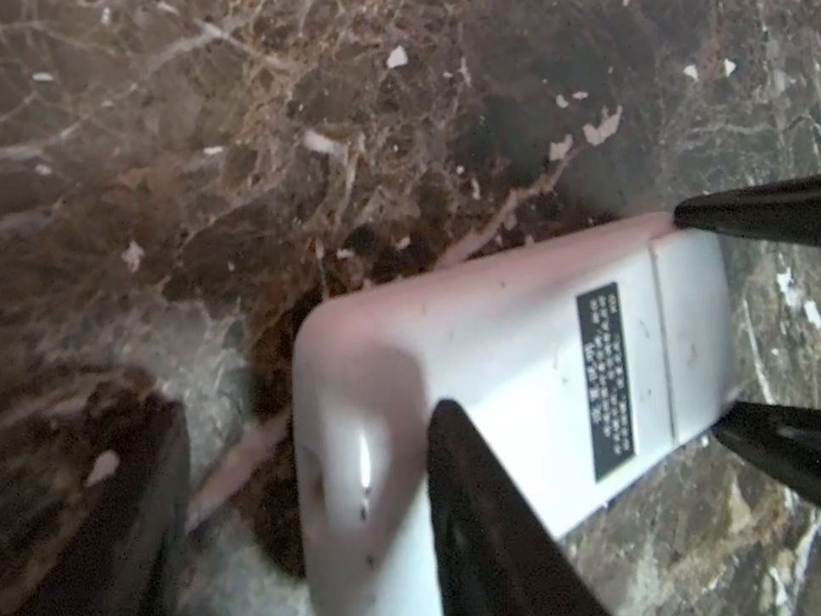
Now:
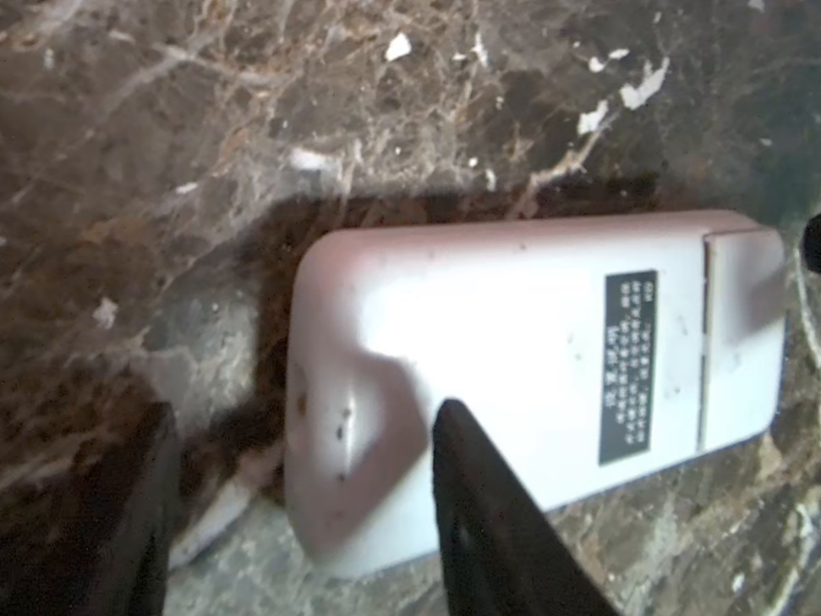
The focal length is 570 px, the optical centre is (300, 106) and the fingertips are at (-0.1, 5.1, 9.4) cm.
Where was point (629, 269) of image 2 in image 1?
[595, 285]
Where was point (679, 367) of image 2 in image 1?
[647, 369]
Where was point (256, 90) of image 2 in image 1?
[277, 73]
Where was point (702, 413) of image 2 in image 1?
[671, 404]
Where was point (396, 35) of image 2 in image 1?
[396, 46]
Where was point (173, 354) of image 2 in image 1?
[190, 308]
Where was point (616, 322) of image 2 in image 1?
[591, 339]
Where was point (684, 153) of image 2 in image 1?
[640, 192]
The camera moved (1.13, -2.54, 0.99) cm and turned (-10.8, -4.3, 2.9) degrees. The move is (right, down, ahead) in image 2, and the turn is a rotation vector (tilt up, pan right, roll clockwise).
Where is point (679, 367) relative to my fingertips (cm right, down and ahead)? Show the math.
Match in image 1: (647, 369)
Lens distortion: small
Without the rotation = (647, 369) rotated by (10.8, 4.3, -2.9) degrees = (694, 239)
Disparity in y = 239 - 367 = -128 px
Pixels from centre = 239 - 106 = 133 px
Depth = (focal length · move down - pixels from centre · move ahead) / disparity = (570 · (-2.54) - 133 · 0.99) / (-128) = (-1447.8 - 131.67) / (-128) = -1579.47 / (-128) = 12.3 cm
Right of the camera ≈ 8.2 cm
Down from the camera ≈ 5.3 cm
From the fingertips = (right, down, depth) - fingertips = (8.2, 5.3, 12.3) - (-0.1, 5.1, 9.4) = (8.3, 0.2, 2.9) cm
Between the fingers? no
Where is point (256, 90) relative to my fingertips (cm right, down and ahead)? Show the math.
Match in image 1: (277, 73)
Lens distortion: small
Without the rotation = (277, 73) rotated by (10.8, 4.3, -2.9) degrees = (315, -37)
Disparity in y = -37 - 90 = -127 px
Pixels from centre = -37 - 106 = -143 px
Depth = (focal length · move down - pixels from centre · move ahead) / disparity = (570 · (-2.54) - (-143) · 0.99) / (-127) = (-1447.8 - (-141.57)) / (-127) = -1306.23 / (-127) = 10.3 cm
Right of the camera = (x - centre x) · depth / focal length = (256 - 300) · 10.3 / 570 = -0.8 cm
Down from the camera = (y - centre y) · depth / focal length = (90 - 106) · 10.3 / 570 = -0.3 cm
From the fingertips = (right, down, depth) - fingertips = (-0.8, -0.3, 10.3) - (-0.1, 5.1, 9.4) = (-0.7, -5.4, 0.9) cm
Between the fingers? no
